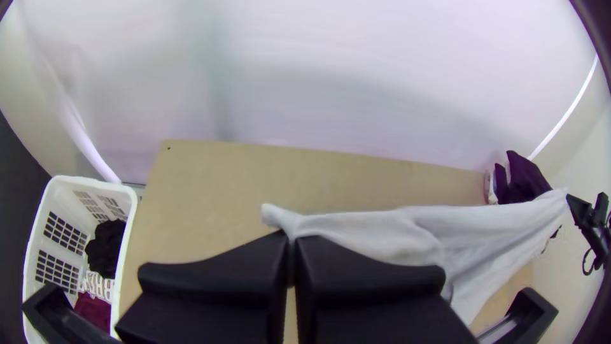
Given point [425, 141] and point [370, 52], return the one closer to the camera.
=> point [370, 52]
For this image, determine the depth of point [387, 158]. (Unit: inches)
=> 19.9
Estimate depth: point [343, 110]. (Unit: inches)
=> 20.0
